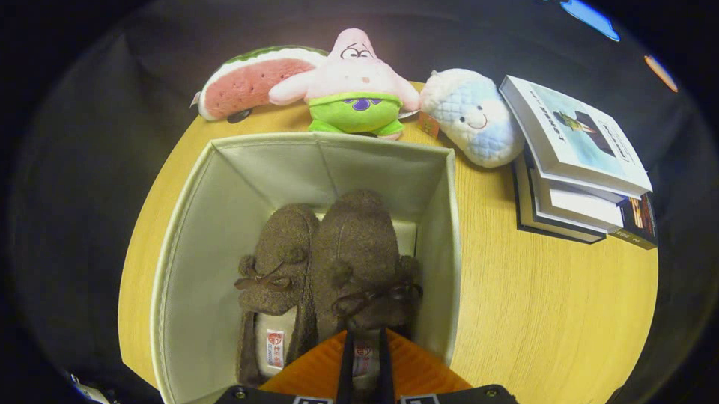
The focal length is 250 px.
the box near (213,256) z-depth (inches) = 6.9
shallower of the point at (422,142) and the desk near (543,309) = desk near (543,309)
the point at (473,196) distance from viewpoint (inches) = 12.9
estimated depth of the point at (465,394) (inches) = 2.0
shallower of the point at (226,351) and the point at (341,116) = point at (226,351)
